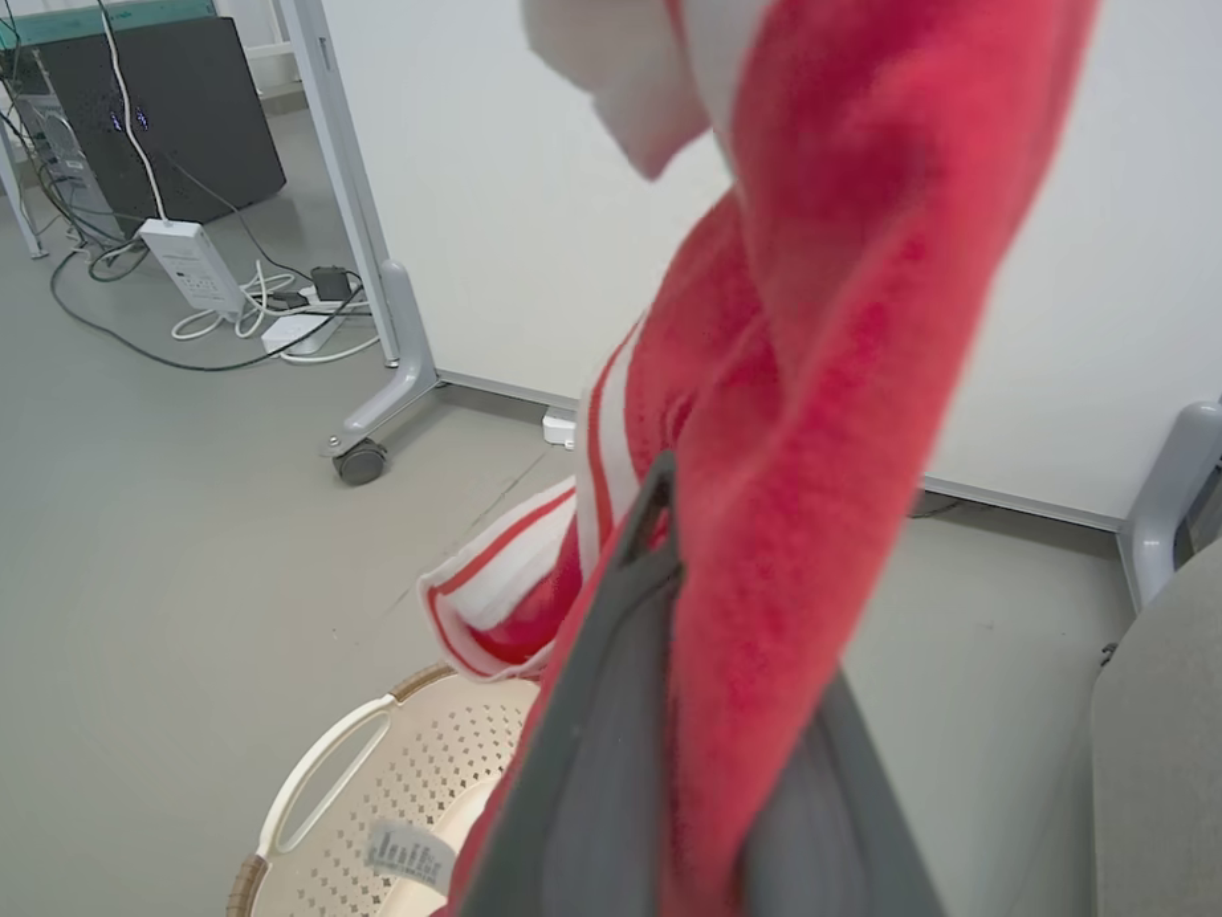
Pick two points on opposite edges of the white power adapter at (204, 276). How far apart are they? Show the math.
Real span ≈ 21.6 cm
Edge pixels: (162, 220), (236, 319)
Span in the image = √((236 − 162)² + (319 − 220)²) = 124 px
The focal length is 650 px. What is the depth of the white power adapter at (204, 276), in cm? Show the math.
Distance = focal length × real span ÷ span in the image = 650 × 21.6 ÷ 124 = 113.2 cm
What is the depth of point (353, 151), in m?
0.77
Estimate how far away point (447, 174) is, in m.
0.74
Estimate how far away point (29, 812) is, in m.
0.52
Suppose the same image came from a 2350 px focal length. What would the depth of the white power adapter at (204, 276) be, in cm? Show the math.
Distance = focal length × real span ÷ span in the image = 2350 × 21.6 ÷ 124 = 409.4 cm
